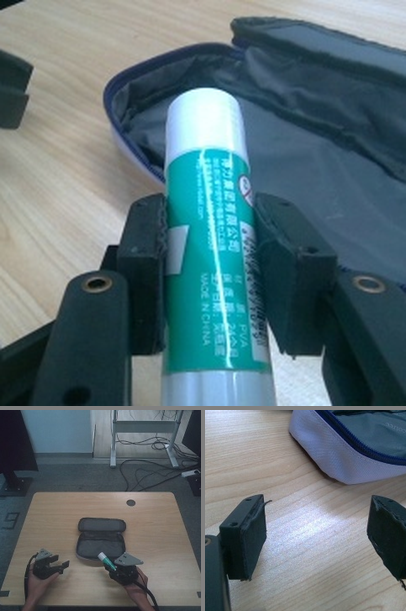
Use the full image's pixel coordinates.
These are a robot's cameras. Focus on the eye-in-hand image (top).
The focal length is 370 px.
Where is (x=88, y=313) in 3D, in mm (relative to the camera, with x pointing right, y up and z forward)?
(-19, -19, 60)

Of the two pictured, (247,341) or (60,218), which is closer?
(247,341)

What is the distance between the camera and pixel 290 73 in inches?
10.07

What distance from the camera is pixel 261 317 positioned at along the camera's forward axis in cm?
8.2

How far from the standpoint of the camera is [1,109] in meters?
0.20

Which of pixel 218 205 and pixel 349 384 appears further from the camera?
pixel 218 205

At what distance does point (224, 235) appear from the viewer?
0.09 metres

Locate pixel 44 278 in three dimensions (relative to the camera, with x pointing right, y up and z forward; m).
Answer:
(-0.081, -0.039, 0.183)

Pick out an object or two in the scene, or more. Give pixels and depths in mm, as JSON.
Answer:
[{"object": "green glue stick", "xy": [210, 272], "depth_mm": 83}, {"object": "open pencil case", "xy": [369, 193], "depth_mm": 207}]

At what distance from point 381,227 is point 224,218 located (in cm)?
13.2

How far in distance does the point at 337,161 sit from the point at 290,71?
0.247 ft

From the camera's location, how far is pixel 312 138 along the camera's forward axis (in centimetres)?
23.8

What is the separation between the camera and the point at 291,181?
214 millimetres

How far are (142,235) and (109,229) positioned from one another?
0.424 ft

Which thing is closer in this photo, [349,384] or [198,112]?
[349,384]

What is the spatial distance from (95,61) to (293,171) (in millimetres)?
210

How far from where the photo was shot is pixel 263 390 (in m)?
0.07

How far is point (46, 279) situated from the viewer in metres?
0.18
